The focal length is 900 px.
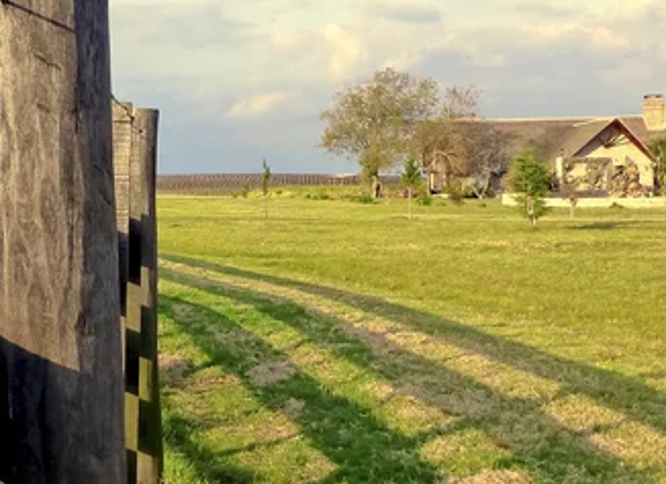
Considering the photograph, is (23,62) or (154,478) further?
(154,478)

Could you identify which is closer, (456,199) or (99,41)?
(99,41)

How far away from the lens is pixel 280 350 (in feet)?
28.9

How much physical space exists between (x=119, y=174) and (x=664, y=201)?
160ft

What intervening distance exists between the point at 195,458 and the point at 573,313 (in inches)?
328

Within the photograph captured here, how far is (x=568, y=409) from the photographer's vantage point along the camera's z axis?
23.2 ft

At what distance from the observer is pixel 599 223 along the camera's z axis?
32811 mm

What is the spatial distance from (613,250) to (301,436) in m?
17.8

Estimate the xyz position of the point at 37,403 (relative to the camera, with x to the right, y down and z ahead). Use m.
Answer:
(-0.50, 0.28, 1.51)

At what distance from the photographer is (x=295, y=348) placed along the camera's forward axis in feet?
29.1

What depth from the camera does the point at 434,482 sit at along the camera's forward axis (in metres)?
5.41

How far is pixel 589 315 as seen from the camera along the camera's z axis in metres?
12.7

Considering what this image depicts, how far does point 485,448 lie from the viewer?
19.7 feet

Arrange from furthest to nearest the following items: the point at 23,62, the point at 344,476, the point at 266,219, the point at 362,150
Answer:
1. the point at 362,150
2. the point at 266,219
3. the point at 344,476
4. the point at 23,62

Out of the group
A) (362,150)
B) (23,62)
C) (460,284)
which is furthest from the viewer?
(362,150)

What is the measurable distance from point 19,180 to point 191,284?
466 inches

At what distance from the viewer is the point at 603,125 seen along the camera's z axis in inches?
2330

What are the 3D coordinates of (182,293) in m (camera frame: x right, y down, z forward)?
(-2.07, 0.70, 12.30)

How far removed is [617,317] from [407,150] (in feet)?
161

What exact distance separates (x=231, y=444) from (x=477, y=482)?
165cm

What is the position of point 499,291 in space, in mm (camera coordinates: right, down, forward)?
(2747, 808, 15166)

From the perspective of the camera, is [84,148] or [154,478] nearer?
[84,148]

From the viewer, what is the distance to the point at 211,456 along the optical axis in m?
5.75
